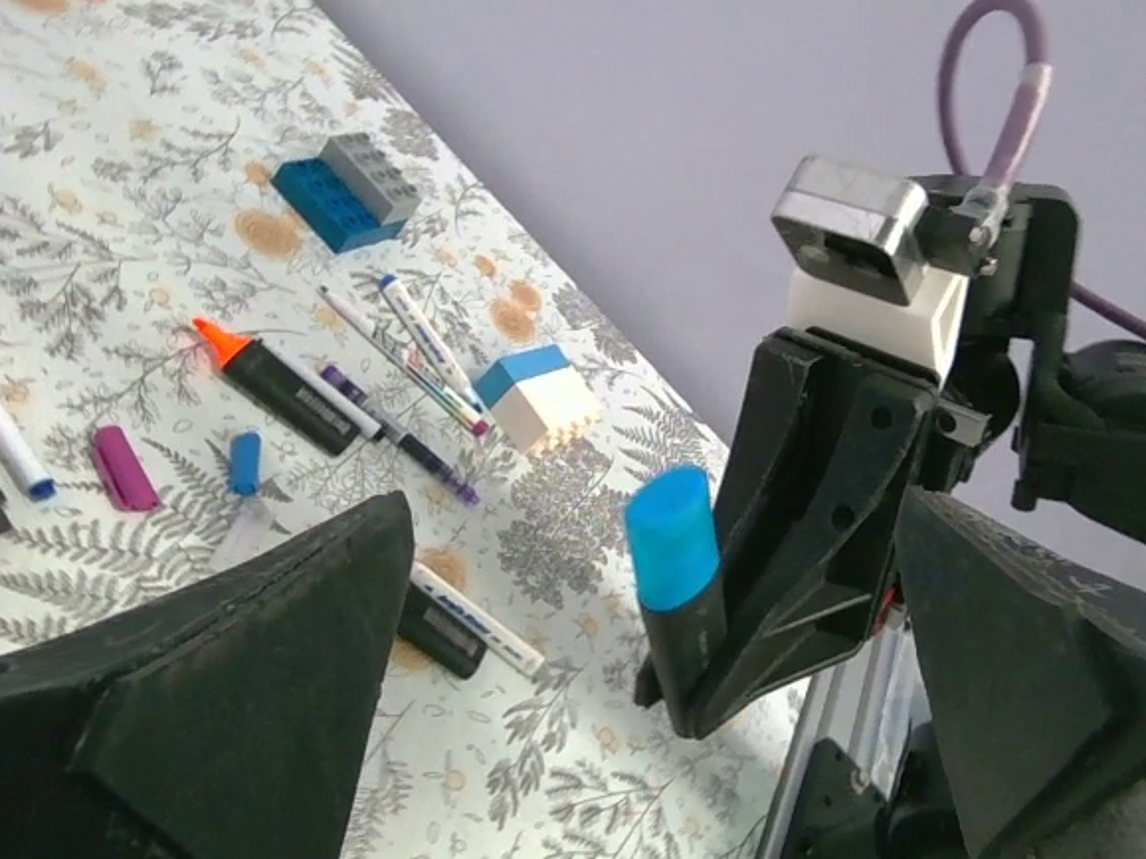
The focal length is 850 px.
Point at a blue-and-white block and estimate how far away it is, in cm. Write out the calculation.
Position in the image: (537, 396)
Endpoints: (507, 356), (567, 439)
Size in the image = √((567 − 507)² + (439 − 356)²) = 102 px
True size ≈ 6.7 cm
Distance from the camera = focal length × true size ÷ size in the image = 850 × 6.7 ÷ 102 = 55.8 cm
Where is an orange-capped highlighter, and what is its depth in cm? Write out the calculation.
Position in the image: (270, 381)
Endpoints: (195, 318), (346, 447)
Size in the image = √((346 − 195)² + (447 − 318)²) = 199 px
True size ≈ 10.1 cm
Distance from the camera = focal length × true size ÷ size in the image = 850 × 10.1 ÷ 199 = 43.1 cm
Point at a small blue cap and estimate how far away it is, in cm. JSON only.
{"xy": [246, 446], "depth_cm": 41.6}
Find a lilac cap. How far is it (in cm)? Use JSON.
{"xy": [129, 485], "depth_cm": 36.4}
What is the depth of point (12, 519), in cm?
33.3
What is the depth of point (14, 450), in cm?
34.2
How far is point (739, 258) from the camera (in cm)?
71.4
